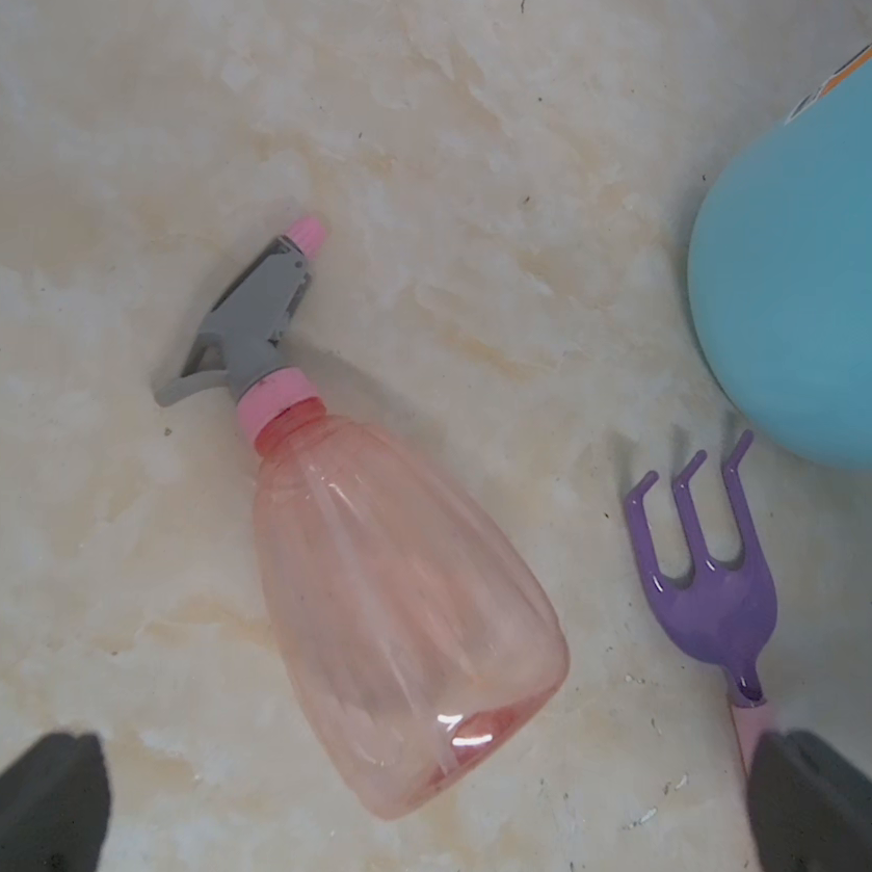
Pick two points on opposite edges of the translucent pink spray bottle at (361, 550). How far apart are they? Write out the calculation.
Actual span ≈ 17.3 cm
Endpoints: (214, 308), (486, 756)
Span in pixels = √((486 − 214)² + (756 − 308)²) = 524 px
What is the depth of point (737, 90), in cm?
40.7
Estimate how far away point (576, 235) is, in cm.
34.7
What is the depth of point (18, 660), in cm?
23.5
